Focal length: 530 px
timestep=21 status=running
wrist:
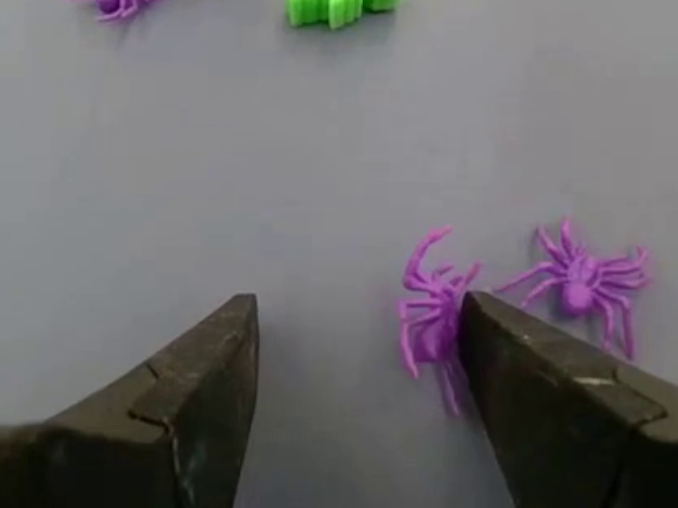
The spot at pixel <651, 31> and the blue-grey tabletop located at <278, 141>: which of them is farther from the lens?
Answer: The spot at pixel <651, 31>
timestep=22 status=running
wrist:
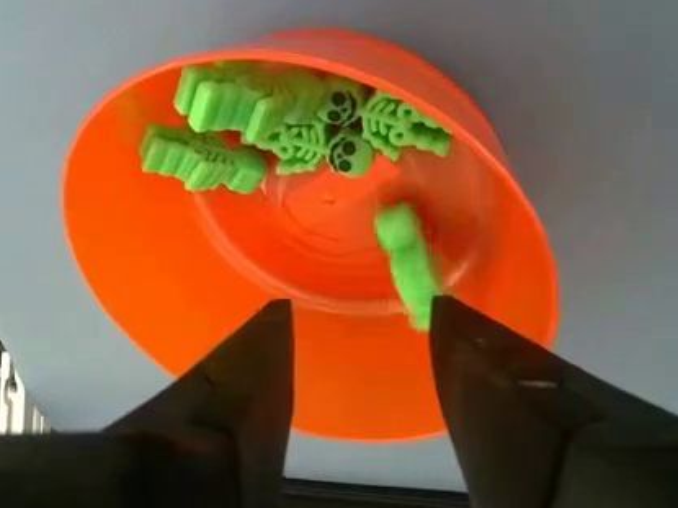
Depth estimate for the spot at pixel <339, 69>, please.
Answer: 89 mm
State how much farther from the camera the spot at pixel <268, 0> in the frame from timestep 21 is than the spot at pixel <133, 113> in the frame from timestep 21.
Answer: 24 mm
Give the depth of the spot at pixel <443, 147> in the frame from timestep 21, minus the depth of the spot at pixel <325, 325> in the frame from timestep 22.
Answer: -43 mm
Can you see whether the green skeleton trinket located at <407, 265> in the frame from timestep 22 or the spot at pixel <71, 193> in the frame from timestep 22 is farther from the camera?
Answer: The green skeleton trinket located at <407, 265> in the frame from timestep 22
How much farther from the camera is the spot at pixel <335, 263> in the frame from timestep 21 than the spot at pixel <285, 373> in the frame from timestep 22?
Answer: 35 mm
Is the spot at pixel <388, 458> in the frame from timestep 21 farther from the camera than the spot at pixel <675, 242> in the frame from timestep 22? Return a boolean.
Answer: False
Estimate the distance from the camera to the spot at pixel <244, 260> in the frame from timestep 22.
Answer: 181 mm
